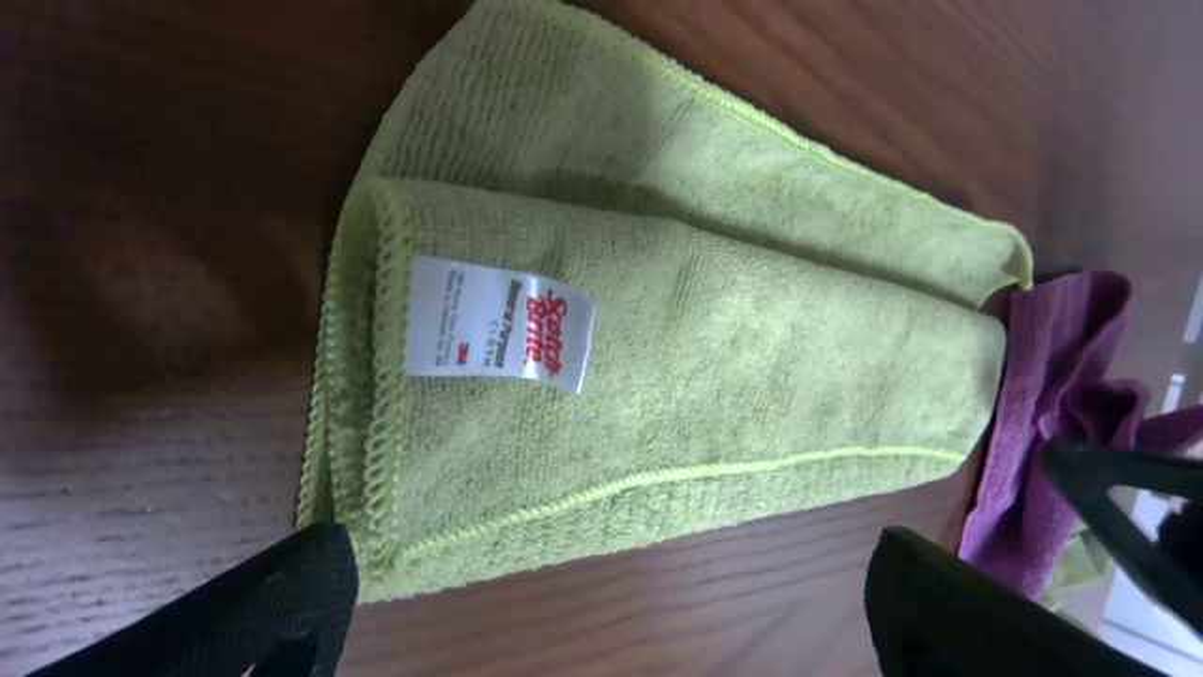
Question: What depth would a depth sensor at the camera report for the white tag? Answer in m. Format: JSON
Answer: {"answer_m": 0.118}

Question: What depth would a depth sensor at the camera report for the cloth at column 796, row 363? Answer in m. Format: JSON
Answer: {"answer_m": 0.201}

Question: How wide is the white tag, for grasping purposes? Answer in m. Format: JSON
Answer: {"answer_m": 0.020}

